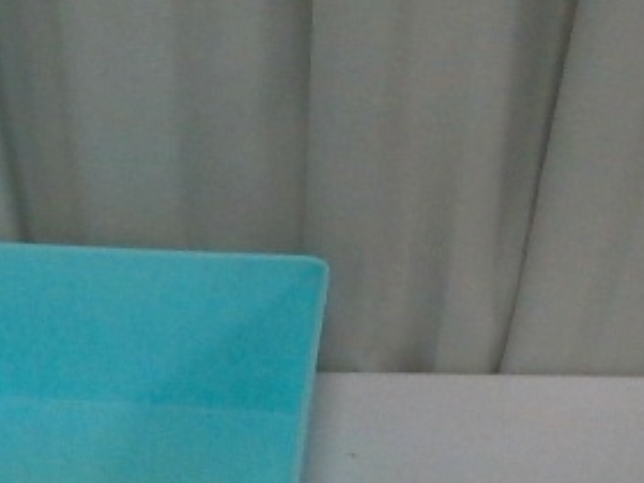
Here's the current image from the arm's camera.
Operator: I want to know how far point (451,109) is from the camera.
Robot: Approximately 50.0 cm.
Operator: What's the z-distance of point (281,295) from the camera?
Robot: Looks like 49.7 cm.
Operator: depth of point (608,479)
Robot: Roughly 49.7 cm.
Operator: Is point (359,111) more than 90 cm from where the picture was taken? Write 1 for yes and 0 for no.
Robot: 0
